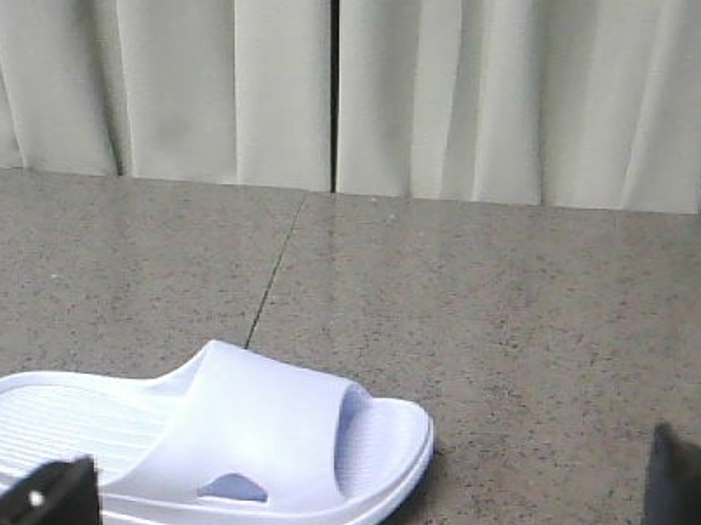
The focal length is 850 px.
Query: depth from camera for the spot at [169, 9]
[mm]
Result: 722 mm
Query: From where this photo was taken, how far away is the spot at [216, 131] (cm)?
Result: 77.3 cm
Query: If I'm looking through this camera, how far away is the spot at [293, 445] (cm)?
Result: 39.5 cm
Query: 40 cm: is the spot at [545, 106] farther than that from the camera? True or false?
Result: true
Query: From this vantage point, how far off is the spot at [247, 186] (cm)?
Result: 78.7 cm
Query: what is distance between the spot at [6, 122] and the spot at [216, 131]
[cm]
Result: 19.0 cm
